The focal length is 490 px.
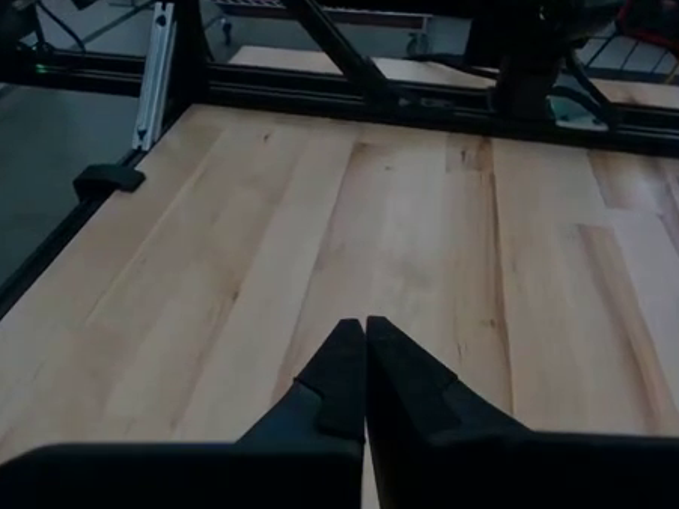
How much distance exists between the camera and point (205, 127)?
510 mm

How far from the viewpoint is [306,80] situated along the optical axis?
558 millimetres

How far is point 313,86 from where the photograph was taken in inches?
21.72

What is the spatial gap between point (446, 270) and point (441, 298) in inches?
1.16

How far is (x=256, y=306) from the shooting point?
1.096ft

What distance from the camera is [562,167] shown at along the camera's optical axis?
482mm

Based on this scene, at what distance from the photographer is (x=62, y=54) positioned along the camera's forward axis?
0.58m

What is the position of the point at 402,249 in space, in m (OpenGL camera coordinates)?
(0.048, 0.004, -0.385)

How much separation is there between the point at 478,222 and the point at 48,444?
0.34 m

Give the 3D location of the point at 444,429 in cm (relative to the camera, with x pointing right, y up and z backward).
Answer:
(1.3, -2.2, -6.1)

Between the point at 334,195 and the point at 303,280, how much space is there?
0.11 m

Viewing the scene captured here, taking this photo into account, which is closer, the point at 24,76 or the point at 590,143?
the point at 590,143

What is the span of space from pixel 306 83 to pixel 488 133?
206mm

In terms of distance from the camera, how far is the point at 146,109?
48.0cm

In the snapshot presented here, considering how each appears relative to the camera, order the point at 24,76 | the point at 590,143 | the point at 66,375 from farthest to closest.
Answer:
1. the point at 24,76
2. the point at 590,143
3. the point at 66,375

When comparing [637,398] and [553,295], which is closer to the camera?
[637,398]

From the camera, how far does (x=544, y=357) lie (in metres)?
0.32

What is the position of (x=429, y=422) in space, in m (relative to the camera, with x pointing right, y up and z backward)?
(0.011, -0.021, -0.063)

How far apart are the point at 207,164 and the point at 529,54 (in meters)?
0.32

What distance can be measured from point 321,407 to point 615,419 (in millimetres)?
282

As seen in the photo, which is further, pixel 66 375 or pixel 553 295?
pixel 553 295

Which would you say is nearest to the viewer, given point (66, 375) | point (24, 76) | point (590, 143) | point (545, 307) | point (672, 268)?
point (66, 375)

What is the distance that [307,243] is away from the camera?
385mm
